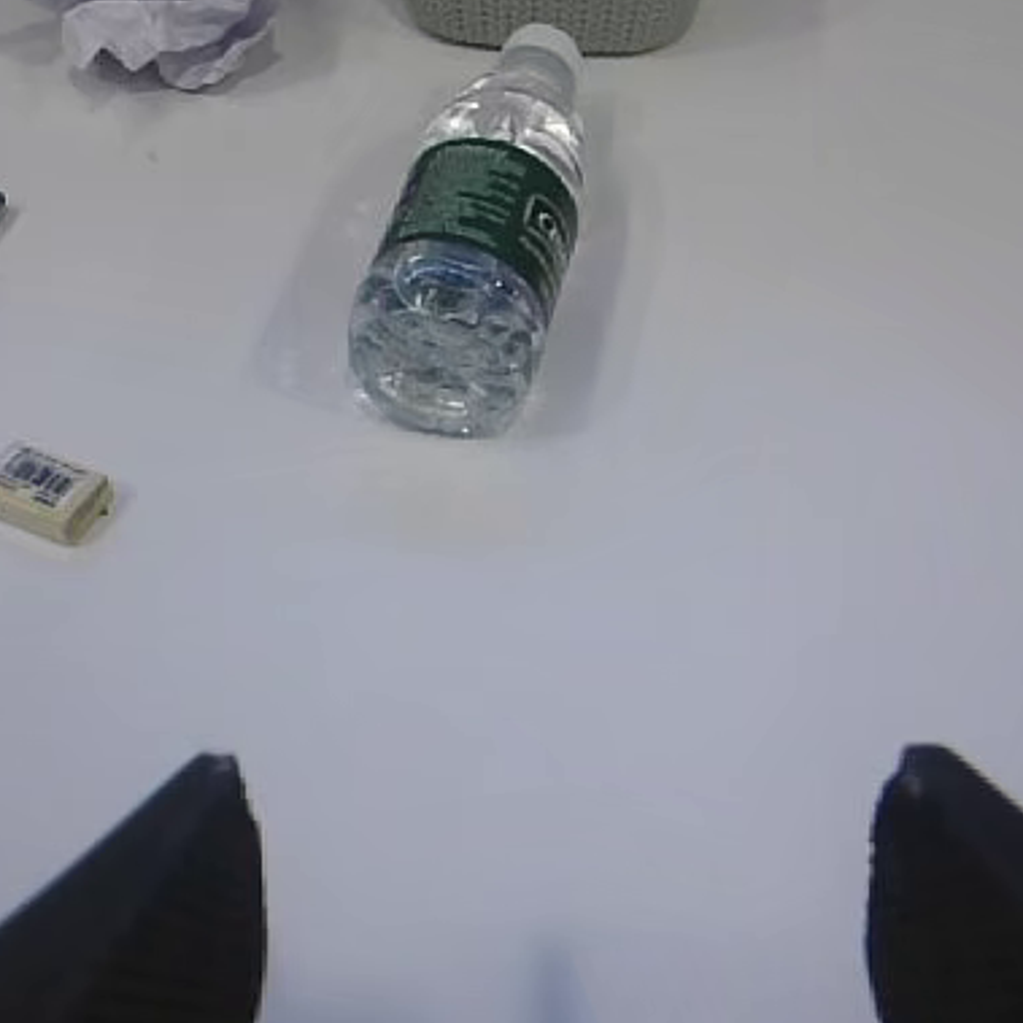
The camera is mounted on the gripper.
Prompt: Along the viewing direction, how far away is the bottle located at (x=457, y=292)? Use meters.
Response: about 0.395m

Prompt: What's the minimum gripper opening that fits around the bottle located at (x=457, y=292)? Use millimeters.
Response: about 57mm

